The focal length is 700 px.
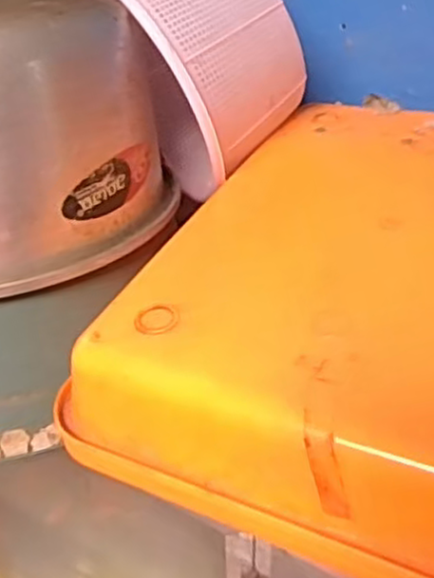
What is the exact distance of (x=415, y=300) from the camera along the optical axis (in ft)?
1.17

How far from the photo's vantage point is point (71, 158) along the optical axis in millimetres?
388

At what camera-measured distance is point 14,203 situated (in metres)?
0.38

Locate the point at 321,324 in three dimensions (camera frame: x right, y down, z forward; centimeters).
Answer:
(5.1, 1.5, 35.1)

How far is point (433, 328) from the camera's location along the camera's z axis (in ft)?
1.11

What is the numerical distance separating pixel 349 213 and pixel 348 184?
0.04 metres

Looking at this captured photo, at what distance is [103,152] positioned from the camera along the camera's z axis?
400 millimetres

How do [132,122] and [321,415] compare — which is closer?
[321,415]

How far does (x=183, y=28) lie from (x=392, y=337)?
0.751 ft

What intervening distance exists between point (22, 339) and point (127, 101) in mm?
153

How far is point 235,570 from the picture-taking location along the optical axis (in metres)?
0.46

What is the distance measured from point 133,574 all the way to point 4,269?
290mm

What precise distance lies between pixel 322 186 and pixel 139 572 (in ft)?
1.03

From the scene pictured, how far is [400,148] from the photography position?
1.575 ft

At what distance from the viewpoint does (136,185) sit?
43.3cm

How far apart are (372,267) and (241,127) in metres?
0.14

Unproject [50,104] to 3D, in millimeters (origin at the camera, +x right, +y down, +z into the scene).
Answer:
(-93, -103, 373)

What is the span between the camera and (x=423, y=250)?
1.279 ft

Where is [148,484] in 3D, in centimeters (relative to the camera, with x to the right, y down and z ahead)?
(-3.3, 8.9, 35.8)
